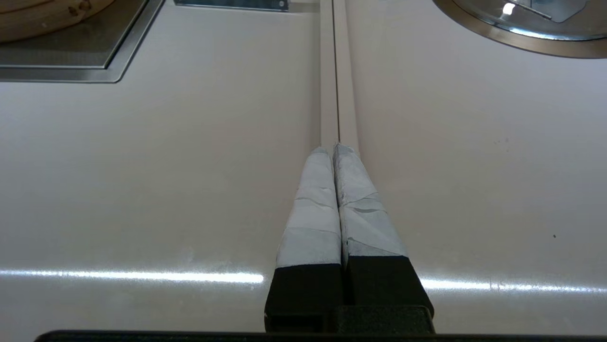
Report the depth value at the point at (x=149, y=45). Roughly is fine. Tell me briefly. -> The point at (x=149, y=45) is at a depth of 22 cm.
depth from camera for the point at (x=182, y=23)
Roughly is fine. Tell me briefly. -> Along the camera's viewing axis, the point at (x=182, y=23) is 23 cm out.
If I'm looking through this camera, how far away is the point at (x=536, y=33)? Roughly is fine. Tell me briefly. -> The point at (x=536, y=33) has a depth from the camera of 22 cm.
